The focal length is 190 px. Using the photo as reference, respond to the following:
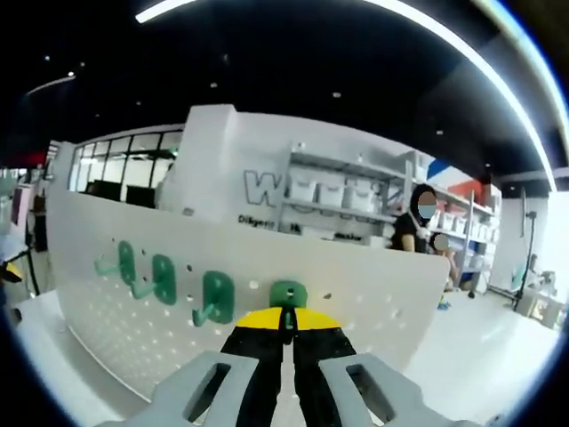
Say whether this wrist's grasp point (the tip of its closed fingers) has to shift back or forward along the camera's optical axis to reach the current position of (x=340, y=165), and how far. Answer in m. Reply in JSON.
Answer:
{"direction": "forward", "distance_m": 2.049}

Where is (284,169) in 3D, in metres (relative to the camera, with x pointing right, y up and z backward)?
(-0.025, 0.535, -1.970)

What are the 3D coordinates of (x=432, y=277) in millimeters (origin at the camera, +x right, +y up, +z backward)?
(124, -49, -120)

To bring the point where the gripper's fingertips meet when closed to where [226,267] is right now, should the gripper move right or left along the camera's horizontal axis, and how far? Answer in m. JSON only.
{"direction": "left", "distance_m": 0.054}

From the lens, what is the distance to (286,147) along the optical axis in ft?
8.235

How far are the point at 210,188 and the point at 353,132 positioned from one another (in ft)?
7.210

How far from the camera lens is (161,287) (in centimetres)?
12.7

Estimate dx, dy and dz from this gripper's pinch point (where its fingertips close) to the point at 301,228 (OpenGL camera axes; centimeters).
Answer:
(17.8, -5.8, -233.7)

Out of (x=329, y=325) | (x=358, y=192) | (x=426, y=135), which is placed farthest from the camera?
(x=426, y=135)

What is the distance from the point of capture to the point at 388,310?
12.2cm

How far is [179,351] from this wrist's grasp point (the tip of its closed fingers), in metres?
0.143

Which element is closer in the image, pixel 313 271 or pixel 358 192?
pixel 313 271

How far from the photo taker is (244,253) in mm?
123

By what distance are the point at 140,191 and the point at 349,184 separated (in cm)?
369.1

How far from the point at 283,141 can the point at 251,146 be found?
1.509 ft

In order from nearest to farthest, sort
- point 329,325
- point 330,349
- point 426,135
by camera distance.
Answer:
point 330,349 < point 329,325 < point 426,135

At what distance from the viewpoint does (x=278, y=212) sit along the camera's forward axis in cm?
206.3

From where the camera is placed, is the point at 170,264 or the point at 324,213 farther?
the point at 324,213

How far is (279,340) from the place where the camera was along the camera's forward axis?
0.072 m

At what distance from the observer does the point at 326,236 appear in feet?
8.047

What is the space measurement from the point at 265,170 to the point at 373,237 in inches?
66.21

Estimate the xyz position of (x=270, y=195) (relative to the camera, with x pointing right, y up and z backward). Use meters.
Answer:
(-0.225, 0.328, -2.538)

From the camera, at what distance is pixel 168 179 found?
7.229ft

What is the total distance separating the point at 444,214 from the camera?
1.996 meters

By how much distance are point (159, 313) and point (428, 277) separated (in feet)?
0.791

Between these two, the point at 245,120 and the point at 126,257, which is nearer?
the point at 126,257

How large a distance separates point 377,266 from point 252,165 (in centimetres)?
258.4
